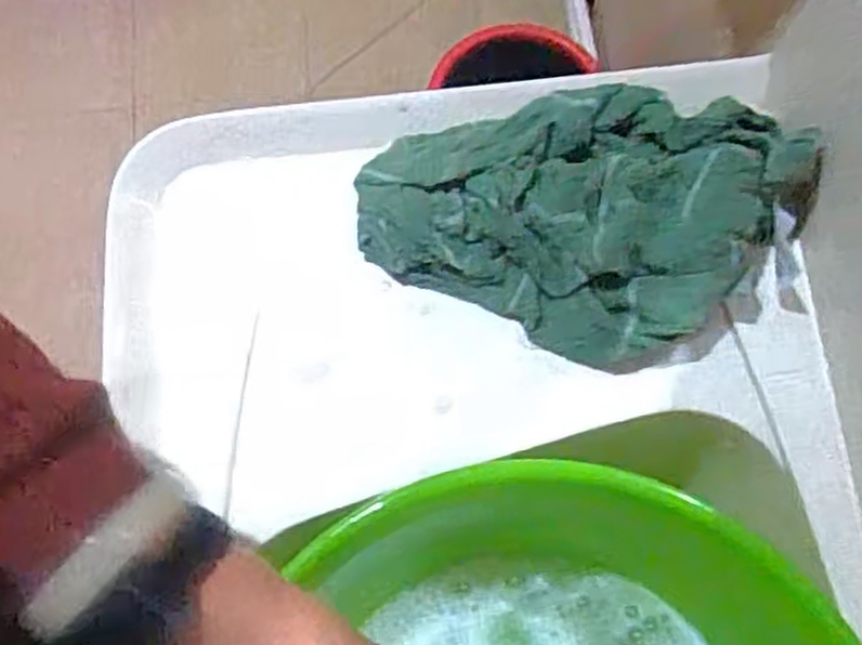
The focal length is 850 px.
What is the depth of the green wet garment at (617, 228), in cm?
48.1
